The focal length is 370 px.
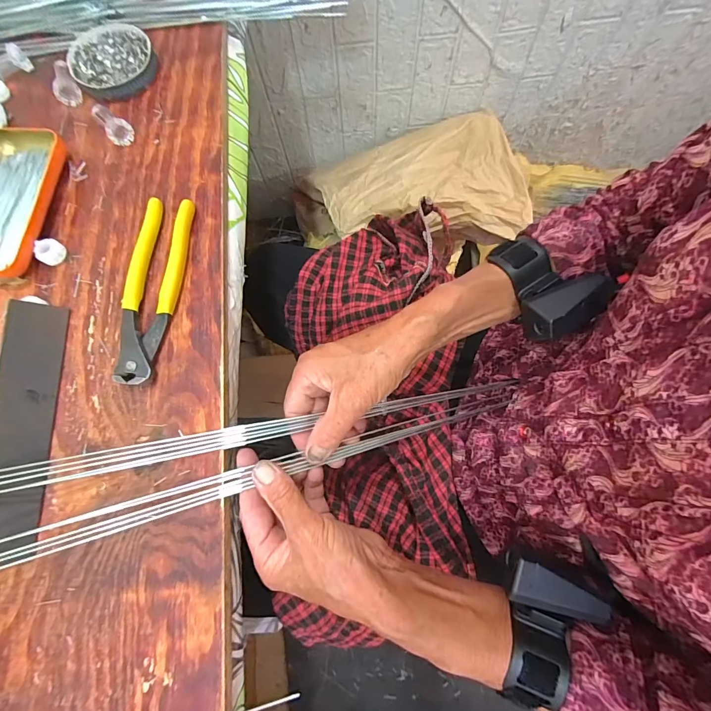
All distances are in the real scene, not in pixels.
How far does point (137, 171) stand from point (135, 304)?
139 millimetres

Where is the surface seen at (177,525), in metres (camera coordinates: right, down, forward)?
(-0.131, 0.125, 0.274)

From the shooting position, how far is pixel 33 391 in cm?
29.1

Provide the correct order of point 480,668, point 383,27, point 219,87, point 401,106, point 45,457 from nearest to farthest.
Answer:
point 480,668
point 45,457
point 219,87
point 383,27
point 401,106

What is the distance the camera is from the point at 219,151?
356mm

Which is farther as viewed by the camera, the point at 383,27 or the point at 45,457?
the point at 383,27

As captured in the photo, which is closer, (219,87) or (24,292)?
(24,292)

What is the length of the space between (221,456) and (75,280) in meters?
0.205

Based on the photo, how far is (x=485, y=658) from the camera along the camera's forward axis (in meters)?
0.240

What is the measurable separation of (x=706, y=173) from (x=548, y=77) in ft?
2.588

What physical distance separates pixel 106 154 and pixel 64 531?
0.332m

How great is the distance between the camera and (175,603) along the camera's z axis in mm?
262

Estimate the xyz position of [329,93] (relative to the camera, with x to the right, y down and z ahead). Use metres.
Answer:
(-0.057, -0.559, 0.794)

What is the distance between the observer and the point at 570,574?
0.256m

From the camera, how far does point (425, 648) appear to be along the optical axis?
0.238 meters

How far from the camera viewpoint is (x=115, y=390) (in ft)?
0.985

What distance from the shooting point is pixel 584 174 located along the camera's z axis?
3.488ft

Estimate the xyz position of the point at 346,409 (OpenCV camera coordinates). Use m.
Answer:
(-0.006, 0.040, 0.274)

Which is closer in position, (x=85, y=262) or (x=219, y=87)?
(x=85, y=262)

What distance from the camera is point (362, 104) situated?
827 millimetres

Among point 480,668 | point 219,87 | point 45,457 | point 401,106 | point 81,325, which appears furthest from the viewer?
point 401,106

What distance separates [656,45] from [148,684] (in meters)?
1.243

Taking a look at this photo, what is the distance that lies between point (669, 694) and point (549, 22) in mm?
971
